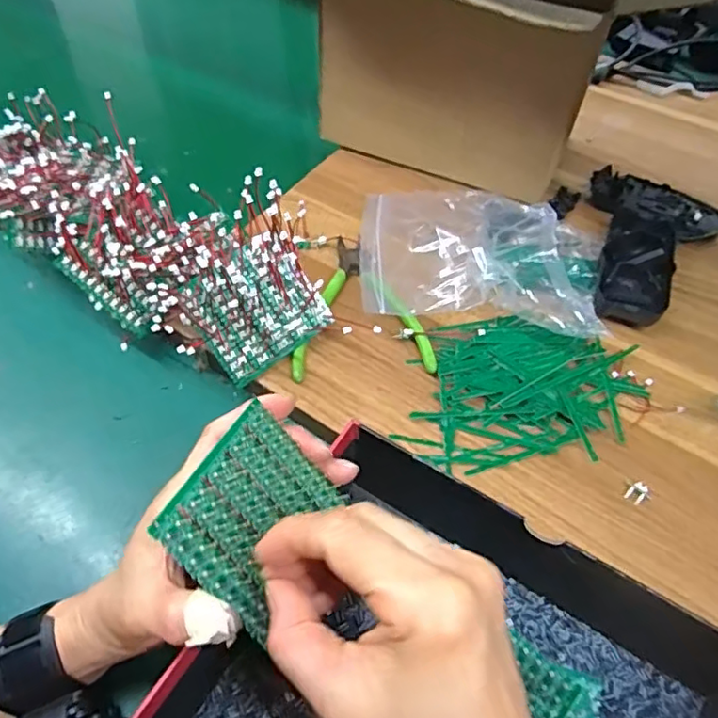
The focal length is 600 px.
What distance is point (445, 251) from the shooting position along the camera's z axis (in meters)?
0.477

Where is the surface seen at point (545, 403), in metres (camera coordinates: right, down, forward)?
(0.128, 0.030, 0.420)

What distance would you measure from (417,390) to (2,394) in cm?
32.1

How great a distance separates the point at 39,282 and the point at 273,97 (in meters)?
0.419

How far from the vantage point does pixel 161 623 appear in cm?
24.6

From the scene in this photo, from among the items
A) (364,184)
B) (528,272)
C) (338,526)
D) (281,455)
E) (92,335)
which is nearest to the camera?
(338,526)

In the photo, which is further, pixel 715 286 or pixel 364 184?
pixel 364 184

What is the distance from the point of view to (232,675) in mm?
346

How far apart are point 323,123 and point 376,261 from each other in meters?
0.188

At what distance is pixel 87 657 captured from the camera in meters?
0.300

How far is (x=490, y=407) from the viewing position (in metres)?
0.419

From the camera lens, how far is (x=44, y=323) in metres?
0.493

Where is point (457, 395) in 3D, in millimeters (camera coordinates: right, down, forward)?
(69, 26, 425)

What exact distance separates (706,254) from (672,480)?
0.225 m

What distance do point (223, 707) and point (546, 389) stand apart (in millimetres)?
284

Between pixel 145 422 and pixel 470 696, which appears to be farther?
pixel 145 422

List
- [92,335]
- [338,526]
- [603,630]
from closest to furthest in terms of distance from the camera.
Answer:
[338,526] → [603,630] → [92,335]

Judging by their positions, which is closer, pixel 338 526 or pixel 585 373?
pixel 338 526

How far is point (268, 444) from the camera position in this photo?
0.296 meters

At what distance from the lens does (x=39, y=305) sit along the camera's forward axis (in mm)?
505

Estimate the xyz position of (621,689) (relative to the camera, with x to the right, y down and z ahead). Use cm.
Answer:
(14.6, 18.3, 34.3)

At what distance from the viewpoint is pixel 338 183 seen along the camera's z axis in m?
0.574
